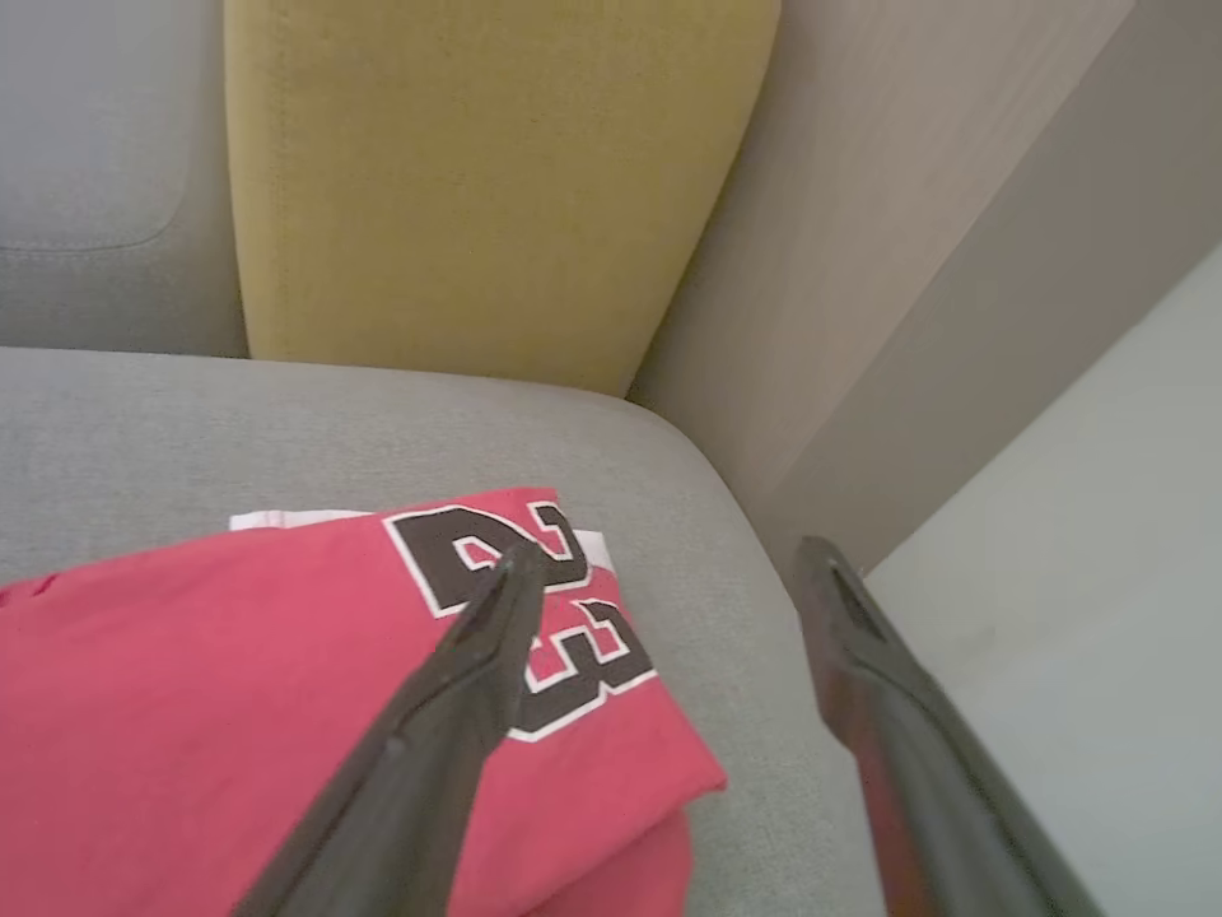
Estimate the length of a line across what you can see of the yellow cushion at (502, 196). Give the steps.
Real size ≈ 30.9 cm
Opposite edges: (233, 196), (716, 196)
Size in pixels = 716 − 233 = 483 px
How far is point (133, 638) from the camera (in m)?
0.17
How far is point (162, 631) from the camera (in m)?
0.17
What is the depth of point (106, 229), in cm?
39.7
